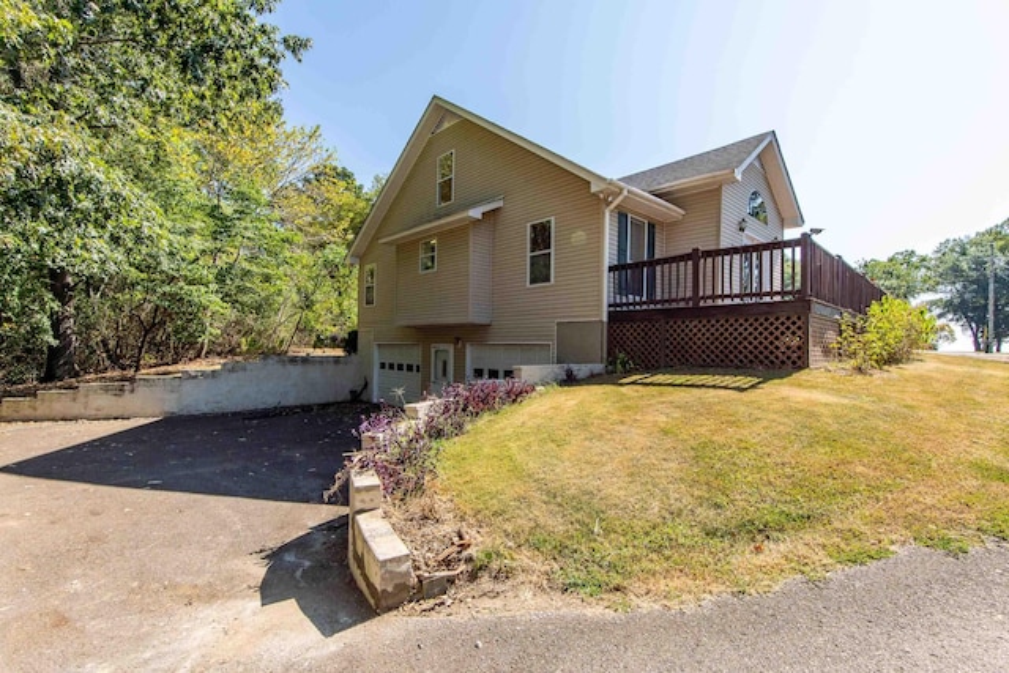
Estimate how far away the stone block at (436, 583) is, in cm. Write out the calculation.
Edges: (419, 580), (457, 573)
Real size ~ 28.5 cm
Apparent size = sqrt((457 - 419)**2 + (580 - 573)**2) = 39 px
Focal length ~ 460 px
Distance = focal length * real size / apparent size = 460 * 28.5 / 39 = 336.2 cm
